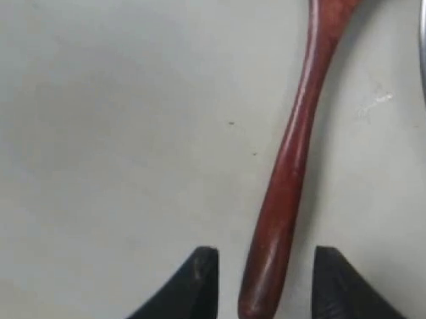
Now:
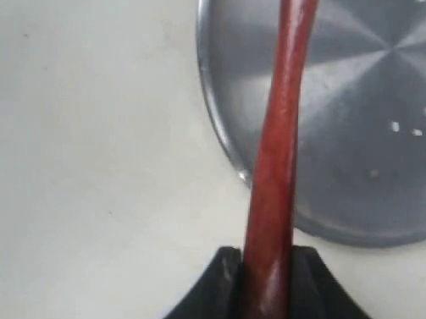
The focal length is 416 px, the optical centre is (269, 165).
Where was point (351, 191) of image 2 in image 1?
out of view
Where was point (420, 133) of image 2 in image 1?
out of view
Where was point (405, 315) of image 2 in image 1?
out of view
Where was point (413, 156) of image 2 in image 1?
out of view
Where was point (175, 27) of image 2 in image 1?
[387, 78]
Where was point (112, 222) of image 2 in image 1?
hidden
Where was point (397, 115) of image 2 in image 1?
out of view
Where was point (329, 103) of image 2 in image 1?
out of view
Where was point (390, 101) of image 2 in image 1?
out of view
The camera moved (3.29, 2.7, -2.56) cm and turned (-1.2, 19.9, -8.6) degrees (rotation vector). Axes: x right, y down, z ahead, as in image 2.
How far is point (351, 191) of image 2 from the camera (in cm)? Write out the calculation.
Match in image 1: out of view, so can't triangulate
Depth by eye ≈ 21.6 cm
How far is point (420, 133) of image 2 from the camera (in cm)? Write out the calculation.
Match in image 1: out of view, so can't triangulate
Depth by eye ≈ 22.3 cm
